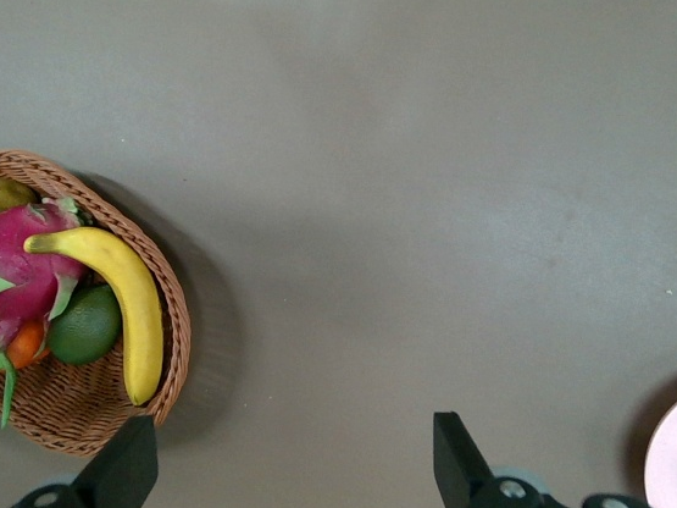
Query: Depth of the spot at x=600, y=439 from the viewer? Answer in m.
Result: 0.451 m.
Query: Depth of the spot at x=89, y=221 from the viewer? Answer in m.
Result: 0.470 m.
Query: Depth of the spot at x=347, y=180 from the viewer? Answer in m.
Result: 0.472 m.
